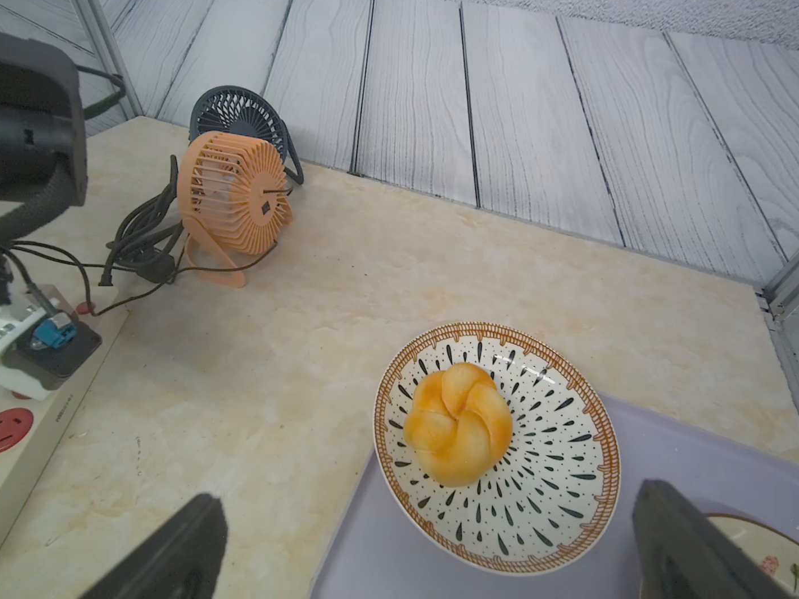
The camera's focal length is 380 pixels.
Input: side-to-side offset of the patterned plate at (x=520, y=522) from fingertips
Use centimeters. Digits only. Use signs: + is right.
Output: 8
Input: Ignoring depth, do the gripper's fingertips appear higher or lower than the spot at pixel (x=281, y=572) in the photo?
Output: higher
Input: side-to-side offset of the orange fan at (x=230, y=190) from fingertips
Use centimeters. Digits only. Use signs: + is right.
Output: -19
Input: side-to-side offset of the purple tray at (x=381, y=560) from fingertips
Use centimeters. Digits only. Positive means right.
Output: -2
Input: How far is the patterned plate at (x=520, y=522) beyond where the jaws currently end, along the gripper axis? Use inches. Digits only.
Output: 5
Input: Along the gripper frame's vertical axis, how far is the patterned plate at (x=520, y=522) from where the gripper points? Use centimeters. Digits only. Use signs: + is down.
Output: 19
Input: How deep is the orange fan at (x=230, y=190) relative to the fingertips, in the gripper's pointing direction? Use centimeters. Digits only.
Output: 34
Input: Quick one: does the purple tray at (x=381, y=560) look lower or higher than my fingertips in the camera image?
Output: lower
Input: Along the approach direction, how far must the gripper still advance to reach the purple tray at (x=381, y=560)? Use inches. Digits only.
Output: 4
